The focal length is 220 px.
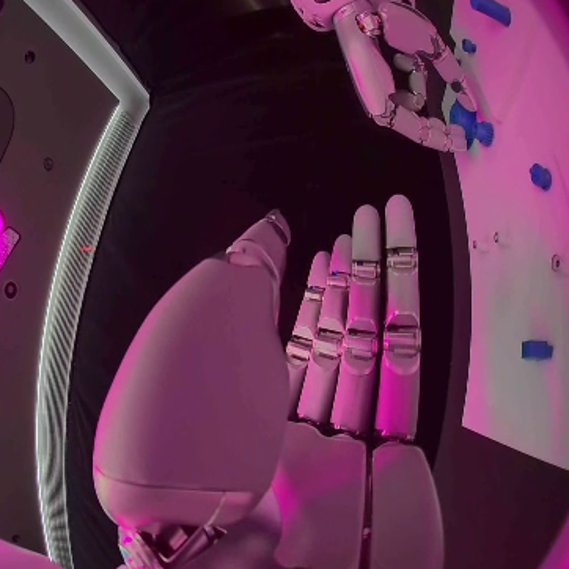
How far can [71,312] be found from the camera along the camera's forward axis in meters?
0.76

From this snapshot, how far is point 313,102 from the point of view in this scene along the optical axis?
0.77 meters

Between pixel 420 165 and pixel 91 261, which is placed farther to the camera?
pixel 91 261

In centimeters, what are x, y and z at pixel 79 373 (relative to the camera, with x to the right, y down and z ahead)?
(-104.9, 36.9, 72.6)

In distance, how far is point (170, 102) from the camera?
1025mm

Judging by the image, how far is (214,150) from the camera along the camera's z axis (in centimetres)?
82.5

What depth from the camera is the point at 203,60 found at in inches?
37.41

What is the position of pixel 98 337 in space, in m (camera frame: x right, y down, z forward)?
(-0.879, 0.199, 0.747)

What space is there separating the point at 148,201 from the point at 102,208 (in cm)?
39.7

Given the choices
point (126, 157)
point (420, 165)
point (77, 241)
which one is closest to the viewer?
point (420, 165)

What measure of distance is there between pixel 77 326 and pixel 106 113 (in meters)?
1.07

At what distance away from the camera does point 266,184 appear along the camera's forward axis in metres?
0.73

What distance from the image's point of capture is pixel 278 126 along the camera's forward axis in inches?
30.67

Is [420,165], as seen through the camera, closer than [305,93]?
Yes

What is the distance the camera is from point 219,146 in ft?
2.71

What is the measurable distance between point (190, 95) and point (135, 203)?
0.62m

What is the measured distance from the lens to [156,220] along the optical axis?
811 mm

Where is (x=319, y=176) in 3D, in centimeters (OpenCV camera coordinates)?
(12.5, -29.2, 69.3)

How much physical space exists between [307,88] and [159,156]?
0.78 meters

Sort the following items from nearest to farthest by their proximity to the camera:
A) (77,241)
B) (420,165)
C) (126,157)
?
(420,165), (77,241), (126,157)

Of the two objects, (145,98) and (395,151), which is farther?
(145,98)

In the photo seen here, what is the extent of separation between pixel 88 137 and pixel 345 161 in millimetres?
1396

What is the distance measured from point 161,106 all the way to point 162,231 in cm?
85.0
